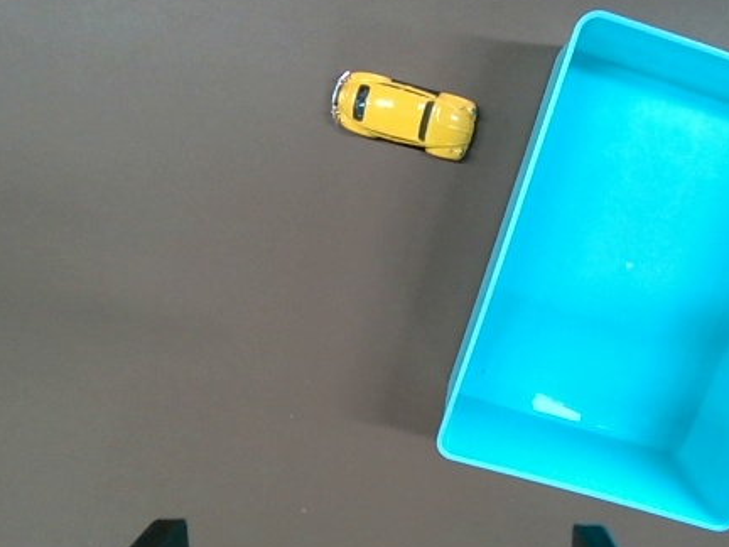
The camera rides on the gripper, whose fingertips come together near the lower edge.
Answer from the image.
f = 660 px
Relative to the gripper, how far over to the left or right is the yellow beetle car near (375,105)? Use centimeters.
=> Left 2.6 cm.
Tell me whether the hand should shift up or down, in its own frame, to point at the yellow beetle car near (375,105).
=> Up.
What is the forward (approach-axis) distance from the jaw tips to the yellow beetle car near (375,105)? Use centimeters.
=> 34.7 cm.
